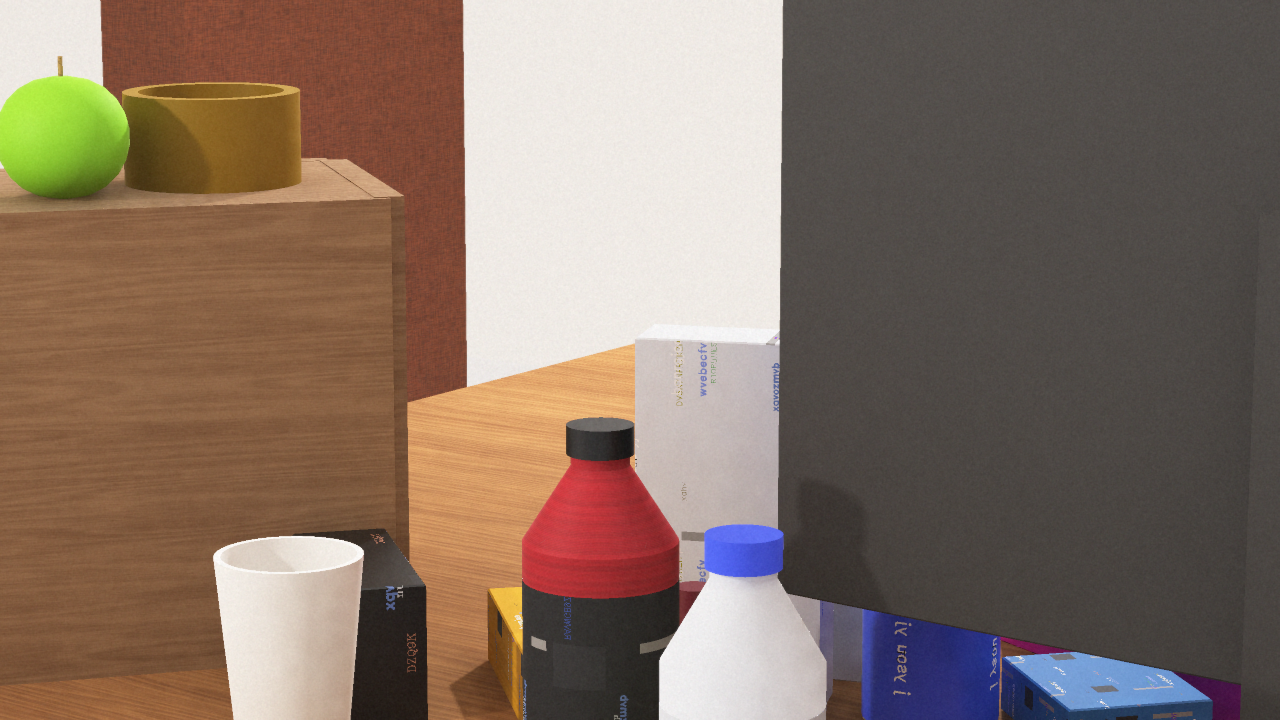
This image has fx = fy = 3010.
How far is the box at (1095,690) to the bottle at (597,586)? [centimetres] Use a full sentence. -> Measured point to point, the box at (1095,690) and the bottle at (597,586) are 27 cm apart.
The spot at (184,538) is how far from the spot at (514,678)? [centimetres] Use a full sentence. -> The 3D distance between the spot at (514,678) and the spot at (184,538) comes to 19 cm.
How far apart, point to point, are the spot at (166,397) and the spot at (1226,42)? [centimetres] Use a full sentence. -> Going straight from the spot at (166,397) to the spot at (1226,42) covers 58 cm.
